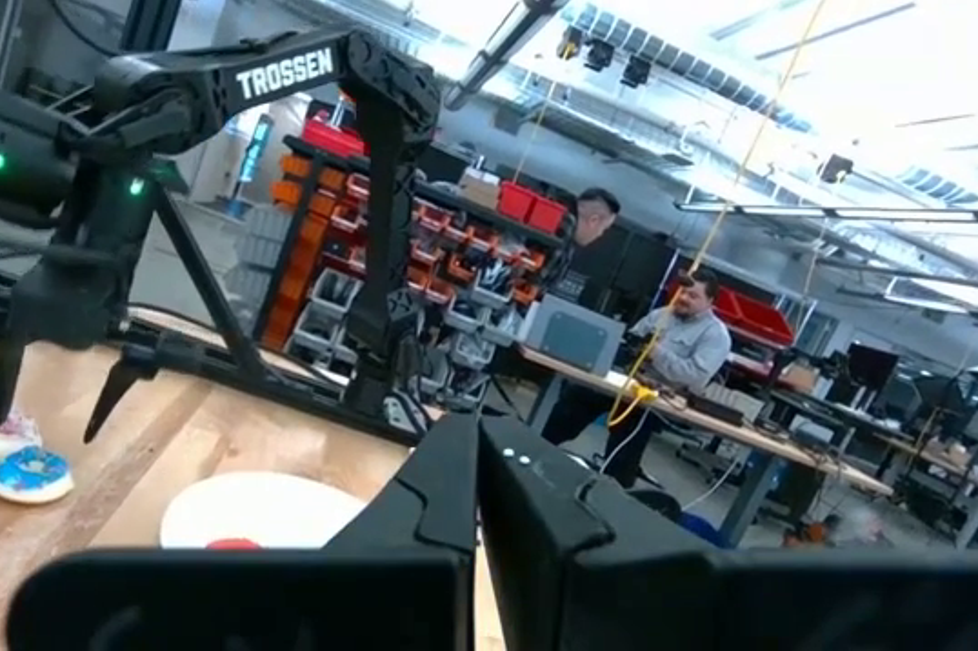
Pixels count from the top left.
Query: In the left-right direction, how far is the white plate at x=282, y=511 from the fingers?
Result: 4.5 inches left.
Query: In the left-right direction, how far is the blue donut at x=33, y=468 from the fingers?
Result: 10.4 inches left.
Query: What's the forward offset of the blue donut at x=33, y=468 from the fingertips along the tool axis?
Result: 9.0 inches.
Query: Distance the end effector must still advance to draw level with the white plate at x=282, y=511?
Result: 10.8 inches.
